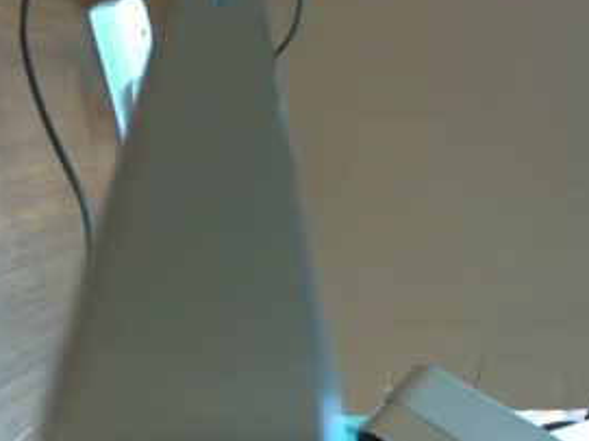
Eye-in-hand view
Input: Let me know the depth of pixel (529, 137). In cm, please.
Output: 88 centimetres
Input: Give me the depth of pixel (22, 103). In cm, please.
Output: 44 centimetres
Input: I'd like the distance from the camera to pixel (318, 148). In cm, please.
Output: 94 centimetres
Input: Depth of pixel (587, 55) from the viewer? In cm, please.
Output: 85 centimetres
Input: Can you estimate how far pixel (377, 87) is from pixel (342, 276)? In cm, please.
Output: 25 centimetres
Input: Quick one: depth of pixel (377, 87)? In cm, please.
Output: 90 centimetres
Input: Guess how far pixel (342, 276) is from the lens. In cm, please.
Output: 97 centimetres
